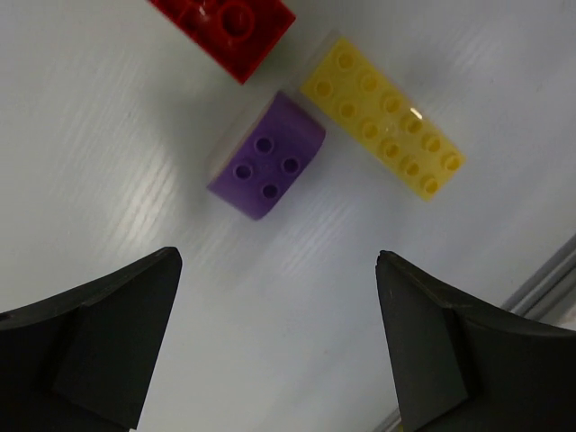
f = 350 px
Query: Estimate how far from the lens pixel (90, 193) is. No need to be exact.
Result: Approx. 7 inches
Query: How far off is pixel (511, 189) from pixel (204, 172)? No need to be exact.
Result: Approx. 7 inches
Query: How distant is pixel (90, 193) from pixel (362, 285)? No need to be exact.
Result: Approx. 7 inches
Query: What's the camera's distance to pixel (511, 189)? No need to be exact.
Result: Approx. 8 inches
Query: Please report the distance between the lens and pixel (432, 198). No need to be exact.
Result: Approx. 8 inches
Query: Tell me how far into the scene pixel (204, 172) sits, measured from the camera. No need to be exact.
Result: Approx. 7 inches
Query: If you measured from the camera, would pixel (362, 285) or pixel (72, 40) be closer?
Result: Pixel (72, 40)
